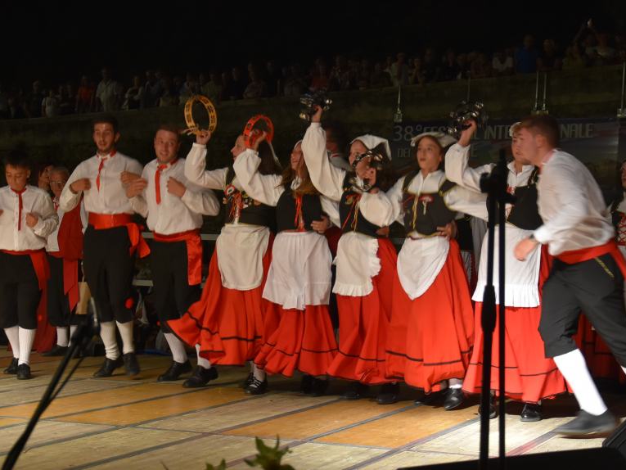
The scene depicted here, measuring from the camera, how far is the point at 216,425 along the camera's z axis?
5.06 meters

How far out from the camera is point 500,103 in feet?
38.8

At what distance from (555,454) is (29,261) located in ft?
16.3

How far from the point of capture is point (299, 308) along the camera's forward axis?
6031mm

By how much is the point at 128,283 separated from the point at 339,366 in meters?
1.77

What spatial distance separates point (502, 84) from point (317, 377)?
6.62m

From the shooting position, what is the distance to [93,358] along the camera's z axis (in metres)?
8.04

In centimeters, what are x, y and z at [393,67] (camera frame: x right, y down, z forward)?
(109, -227, 1322)

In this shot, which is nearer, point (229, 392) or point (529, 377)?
point (529, 377)

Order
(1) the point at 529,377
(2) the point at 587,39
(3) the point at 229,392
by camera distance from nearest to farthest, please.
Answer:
(1) the point at 529,377 → (3) the point at 229,392 → (2) the point at 587,39

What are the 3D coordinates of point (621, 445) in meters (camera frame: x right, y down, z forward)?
(1.08, 0.73, 3.40)

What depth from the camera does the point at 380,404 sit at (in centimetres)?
579

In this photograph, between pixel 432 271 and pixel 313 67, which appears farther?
pixel 313 67

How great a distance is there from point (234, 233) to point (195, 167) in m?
0.51

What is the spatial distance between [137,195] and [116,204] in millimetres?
159

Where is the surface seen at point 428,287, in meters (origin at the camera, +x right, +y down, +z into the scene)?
(0.66, 0.30, 5.60)

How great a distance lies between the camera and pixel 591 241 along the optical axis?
4689 mm

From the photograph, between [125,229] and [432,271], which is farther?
[125,229]

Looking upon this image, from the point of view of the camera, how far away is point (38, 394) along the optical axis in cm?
617

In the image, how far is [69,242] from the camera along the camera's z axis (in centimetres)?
801

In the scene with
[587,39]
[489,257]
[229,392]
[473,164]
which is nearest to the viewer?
[489,257]

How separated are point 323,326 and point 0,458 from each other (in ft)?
7.62

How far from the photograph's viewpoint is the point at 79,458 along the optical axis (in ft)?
14.1
